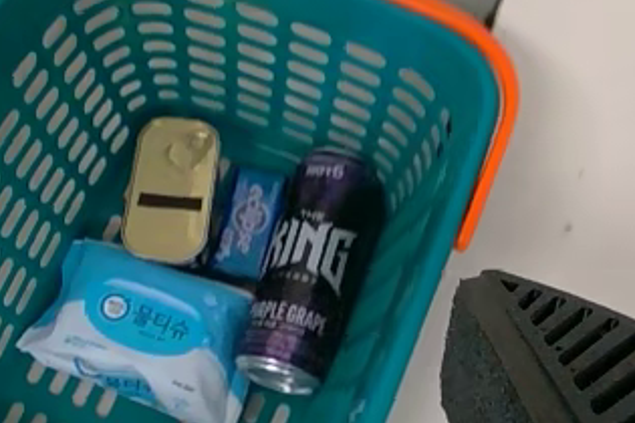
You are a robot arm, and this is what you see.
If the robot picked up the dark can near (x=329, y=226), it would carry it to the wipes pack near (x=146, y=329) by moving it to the left in the frame.
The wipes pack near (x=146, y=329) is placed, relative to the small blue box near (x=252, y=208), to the left in this shot.
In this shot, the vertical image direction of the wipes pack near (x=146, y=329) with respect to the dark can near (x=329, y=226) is down.
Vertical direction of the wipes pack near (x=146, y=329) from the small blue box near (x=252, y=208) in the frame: down
